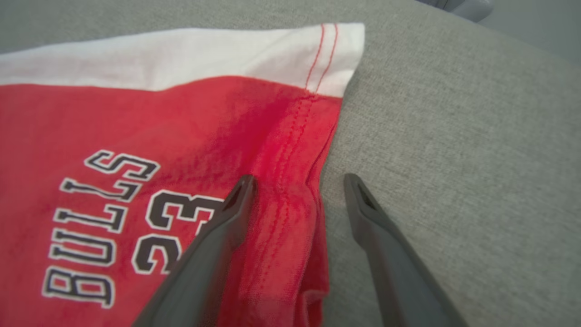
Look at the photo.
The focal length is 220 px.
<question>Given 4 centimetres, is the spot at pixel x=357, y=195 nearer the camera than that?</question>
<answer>nope</answer>
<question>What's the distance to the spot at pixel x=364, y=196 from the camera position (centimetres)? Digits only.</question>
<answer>8.6</answer>
